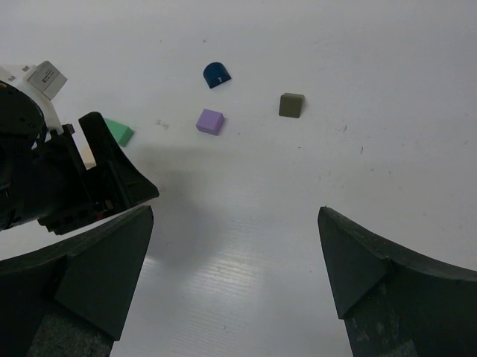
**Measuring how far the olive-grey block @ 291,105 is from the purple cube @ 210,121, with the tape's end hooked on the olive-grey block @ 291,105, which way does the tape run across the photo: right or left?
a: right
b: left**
b

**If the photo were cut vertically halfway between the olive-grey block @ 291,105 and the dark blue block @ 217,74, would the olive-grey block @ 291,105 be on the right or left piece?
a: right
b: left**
a

